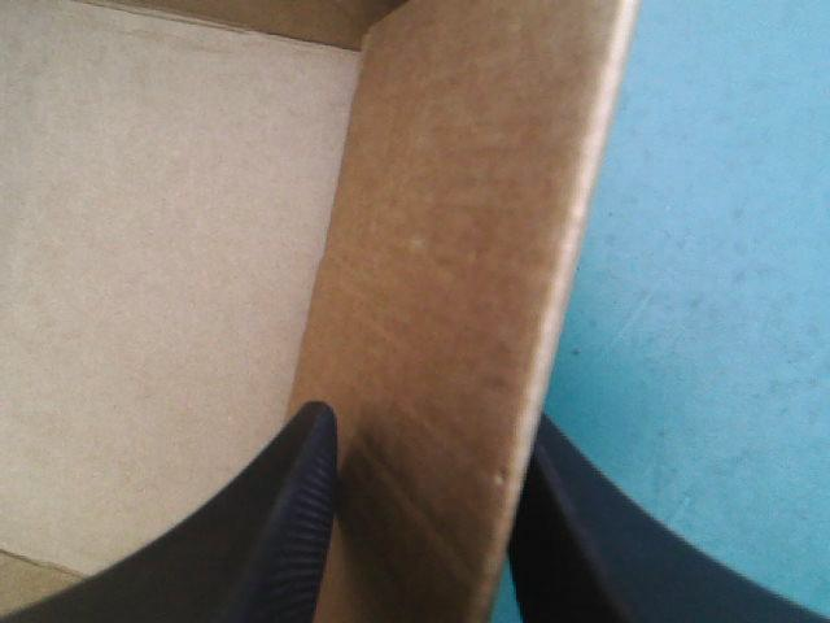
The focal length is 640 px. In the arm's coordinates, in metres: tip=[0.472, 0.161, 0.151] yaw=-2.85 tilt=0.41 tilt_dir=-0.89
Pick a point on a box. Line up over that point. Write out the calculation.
Box: pixel (191, 292)
Spot straight below the gripper: (420, 450)
Gap right in the image: about -0.081 m
Gap up in the image: about 0.029 m
Image right, in the arm's axes = (cos(yaw), sin(yaw)) = (cos(-2.85), sin(-2.85)) = (-0.958, -0.287)
Image up, in the arm's axes = (-sin(yaw), cos(yaw)) = (0.287, -0.958)
Move = gap right * image right + gap up * image up = -0.081 * (-0.958, -0.287) + 0.029 * (0.287, -0.958) = (0.086, -0.005) m
New position = tip + move = (0.472, 0.161) + (0.086, -0.005) = (0.558, 0.156) m
Length of the move = sqrt(0.086^2 + (-0.005)^2) = 0.086 m
Lined up already (within 0.02 m)? 0.086 >= 0.02, so no
